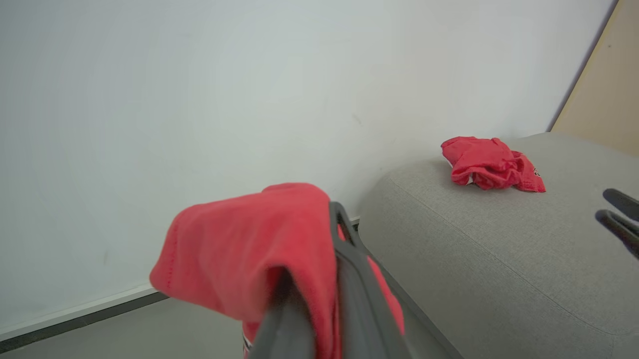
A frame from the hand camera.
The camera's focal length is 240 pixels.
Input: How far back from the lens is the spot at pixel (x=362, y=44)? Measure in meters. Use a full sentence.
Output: The spot at pixel (x=362, y=44) has a depth from the camera of 0.564 m.
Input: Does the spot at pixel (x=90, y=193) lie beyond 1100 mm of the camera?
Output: No
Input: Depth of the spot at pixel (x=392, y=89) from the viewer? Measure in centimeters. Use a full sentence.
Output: Seen from the camera, the spot at pixel (x=392, y=89) lies at a depth of 67.3 cm.
